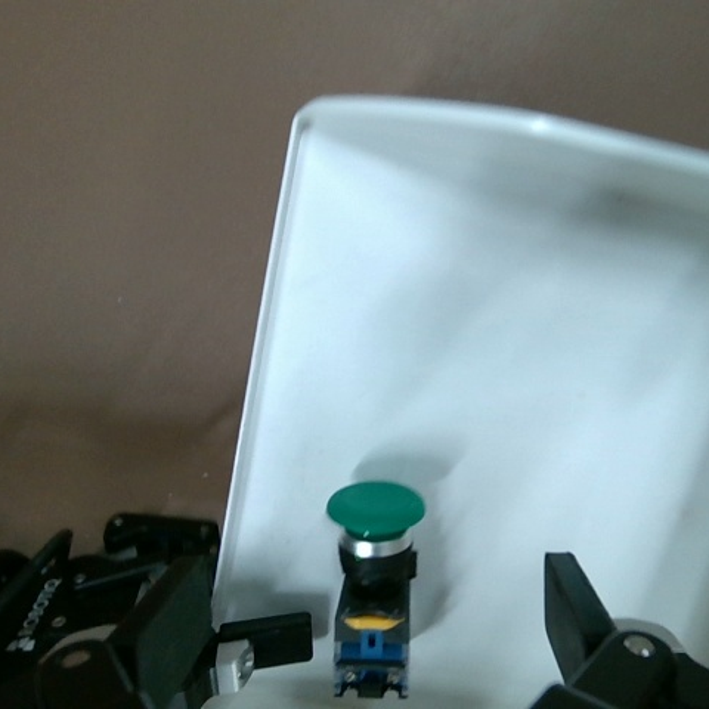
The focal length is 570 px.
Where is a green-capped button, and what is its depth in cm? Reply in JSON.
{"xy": [377, 510], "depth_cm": 22.5}
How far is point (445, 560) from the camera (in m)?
0.25
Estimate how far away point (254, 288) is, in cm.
30.9
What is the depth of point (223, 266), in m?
0.31
